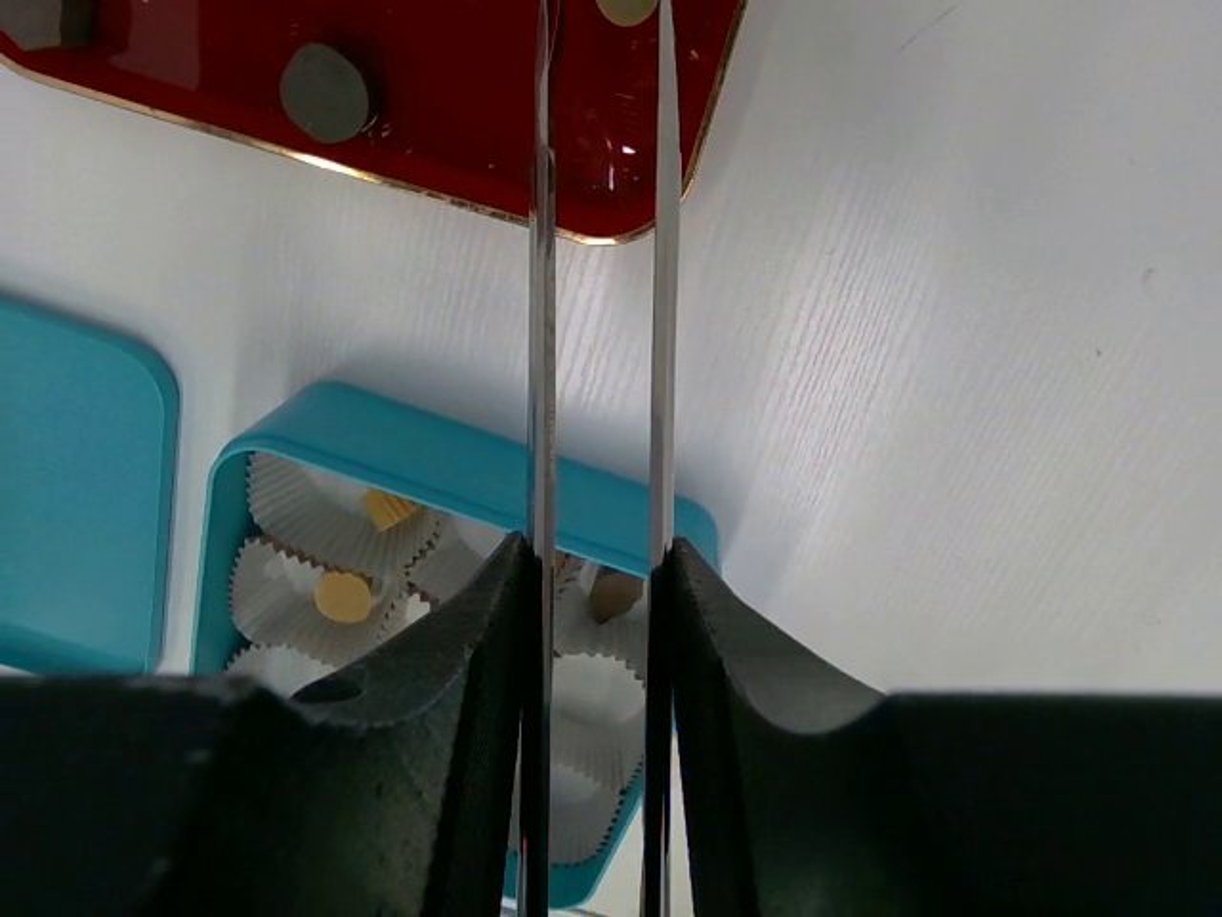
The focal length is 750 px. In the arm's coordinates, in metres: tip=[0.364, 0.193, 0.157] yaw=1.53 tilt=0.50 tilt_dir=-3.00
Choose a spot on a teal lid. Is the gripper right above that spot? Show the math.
Teal lid: at (86, 392)
Where the gripper would land: (643, 365)
Gap right in the image ≈ -0.227 m
Gap up in the image ≈ -0.019 m
Image right, in the arm's axes = (cos(yaw), sin(yaw)) = (cos(1.53), sin(1.53)) = (0.041, 0.999)
Image up, in the arm's axes = (-sin(yaw), cos(yaw)) = (-0.999, 0.041)
Move = gap right · image right + gap up · image up = -0.227 · (0.041, 0.999) + (-0.019) · (-0.999, 0.041) = (0.010, -0.228) m
New position = tip + move = (0.364, 0.193) + (0.010, -0.228) = (0.374, -0.035) m
Length of the move = √(0.010² + (-0.228)²) = 0.228 m
Lined up (within 0.02 m)? 0.228 ≥ 0.02, so no
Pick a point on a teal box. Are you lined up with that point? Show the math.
Teal box: at (422, 457)
Where the gripper would land: (643, 365)
Gap right in the image ≈ -0.075 m
Gap up in the image ≈ -0.026 m
Image right, in the arm's axes = (cos(yaw), sin(yaw)) = (cos(1.53), sin(1.53)) = (0.041, 0.999)
Image up, in the arm's axes = (-sin(yaw), cos(yaw)) = (-0.999, 0.041)
Move = gap right · image right + gap up · image up = -0.075 · (0.041, 0.999) + (-0.026) · (-0.999, 0.041) = (0.023, -0.076) m
New position = tip + move = (0.364, 0.193) + (0.023, -0.076) = (0.387, 0.117) m
Length of the move = √(0.023² + (-0.076)²) = 0.079 m
Lined up (within 0.02 m)? 0.079 ≥ 0.02, so no
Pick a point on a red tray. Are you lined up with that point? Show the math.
Red tray: at (447, 67)
Where the gripper would land: (643, 365)
Gap right in the image ≈ -0.066 m
Gap up in the image ≈ 0.098 m
Image right, in the arm's axes = (cos(yaw), sin(yaw)) = (cos(1.53), sin(1.53)) = (0.041, 0.999)
Image up, in the arm's axes = (-sin(yaw), cos(yaw)) = (-0.999, 0.041)
Move = gap right · image right + gap up · image up = -0.066 · (0.041, 0.999) + 0.098 · (-0.999, 0.041) = (-0.101, -0.062) m
New position = tip + move = (0.364, 0.193) + (-0.101, -0.062) = (0.263, 0.131) m
Length of the move = √((-0.101)² + (-0.062)²) = 0.119 m
Lined up (within 0.02 m)? 0.119 ≥ 0.02, so no
